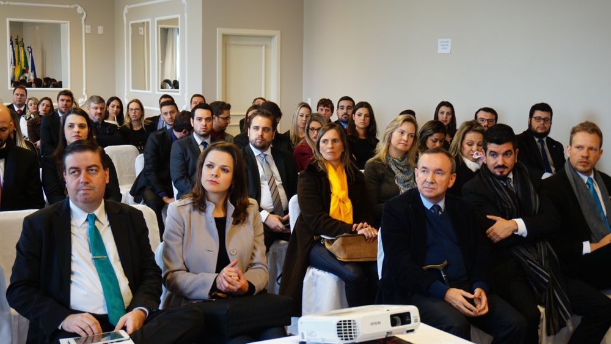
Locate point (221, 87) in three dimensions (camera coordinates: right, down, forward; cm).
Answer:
(-129, -130, 898)

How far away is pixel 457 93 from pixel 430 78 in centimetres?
45

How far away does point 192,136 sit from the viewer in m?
4.78

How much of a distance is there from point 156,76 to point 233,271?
28.5 ft

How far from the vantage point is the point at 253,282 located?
8.55 ft

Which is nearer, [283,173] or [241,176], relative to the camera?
[241,176]

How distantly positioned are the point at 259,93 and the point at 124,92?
12.4 feet

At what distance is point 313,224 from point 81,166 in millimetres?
1485

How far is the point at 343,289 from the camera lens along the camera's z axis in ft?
11.0

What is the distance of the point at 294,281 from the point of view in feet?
11.4

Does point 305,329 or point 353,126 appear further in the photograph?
point 353,126

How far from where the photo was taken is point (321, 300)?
11.0ft

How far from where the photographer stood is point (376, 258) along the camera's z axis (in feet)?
10.9

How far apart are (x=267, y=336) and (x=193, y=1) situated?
7510 millimetres

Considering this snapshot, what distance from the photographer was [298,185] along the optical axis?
3535 millimetres

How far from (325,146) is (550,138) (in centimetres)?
300

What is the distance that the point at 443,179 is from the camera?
285 centimetres

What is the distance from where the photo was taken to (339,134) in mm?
3652

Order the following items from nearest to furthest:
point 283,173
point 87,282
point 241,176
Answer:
point 87,282, point 241,176, point 283,173

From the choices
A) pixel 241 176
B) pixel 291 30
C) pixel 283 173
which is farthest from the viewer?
pixel 291 30

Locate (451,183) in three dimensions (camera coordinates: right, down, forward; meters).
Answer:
(0.74, 0.06, 2.95)

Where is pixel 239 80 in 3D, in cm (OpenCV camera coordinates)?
(-104, -144, 918)

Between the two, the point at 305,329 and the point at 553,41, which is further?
the point at 553,41
